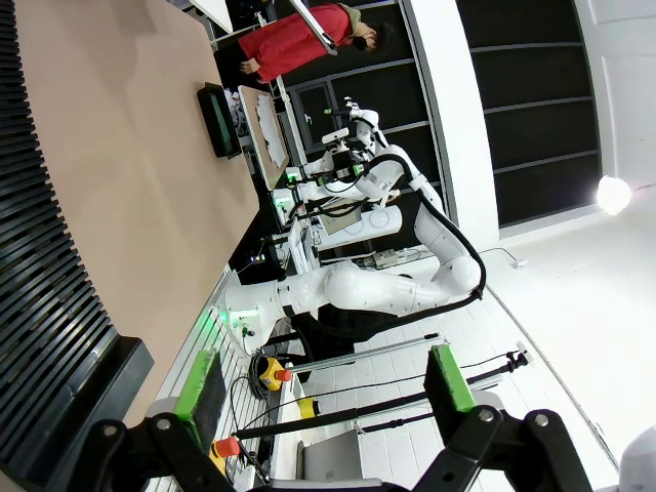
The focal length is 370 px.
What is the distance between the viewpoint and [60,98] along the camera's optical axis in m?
0.295

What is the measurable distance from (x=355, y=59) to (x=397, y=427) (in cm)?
420.7

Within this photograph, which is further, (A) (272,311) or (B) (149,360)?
(A) (272,311)

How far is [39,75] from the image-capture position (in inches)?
10.20

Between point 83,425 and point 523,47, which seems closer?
point 83,425

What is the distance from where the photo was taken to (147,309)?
0.403 metres

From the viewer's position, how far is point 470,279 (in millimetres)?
947

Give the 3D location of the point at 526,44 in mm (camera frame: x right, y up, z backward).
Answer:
(2769, 2886, -4094)

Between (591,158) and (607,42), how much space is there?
193.2 cm

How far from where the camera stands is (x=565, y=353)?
282.6cm

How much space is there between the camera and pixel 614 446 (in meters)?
1.788

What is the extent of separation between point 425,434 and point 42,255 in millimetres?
2952

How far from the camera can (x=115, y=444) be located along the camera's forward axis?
80 mm

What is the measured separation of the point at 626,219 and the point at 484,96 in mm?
2973

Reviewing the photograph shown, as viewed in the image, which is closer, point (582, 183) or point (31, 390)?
point (31, 390)

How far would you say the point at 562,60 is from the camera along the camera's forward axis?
4168mm

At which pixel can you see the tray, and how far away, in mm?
(218, 121), 797 mm

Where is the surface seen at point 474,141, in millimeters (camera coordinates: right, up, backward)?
(1979, 1482, -4619)
